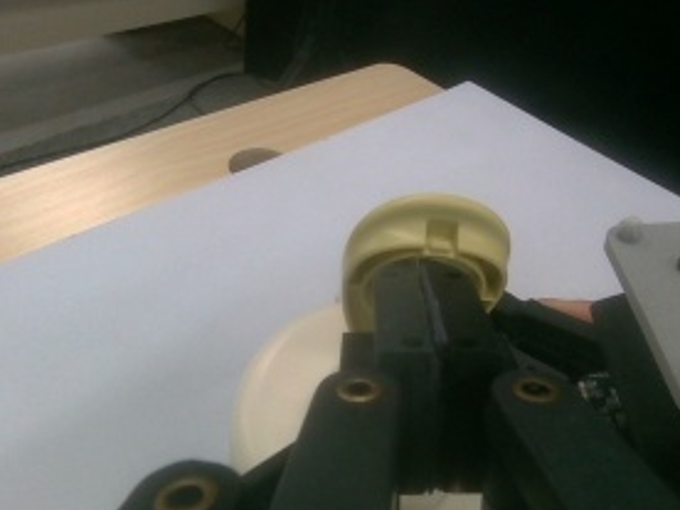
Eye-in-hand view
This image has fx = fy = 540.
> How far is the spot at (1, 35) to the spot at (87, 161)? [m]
1.102 m
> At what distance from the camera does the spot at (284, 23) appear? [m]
1.413 m
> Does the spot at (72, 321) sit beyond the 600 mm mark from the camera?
No
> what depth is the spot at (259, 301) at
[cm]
29.5 cm
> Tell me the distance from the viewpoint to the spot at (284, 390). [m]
0.119 m
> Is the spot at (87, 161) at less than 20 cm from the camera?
No
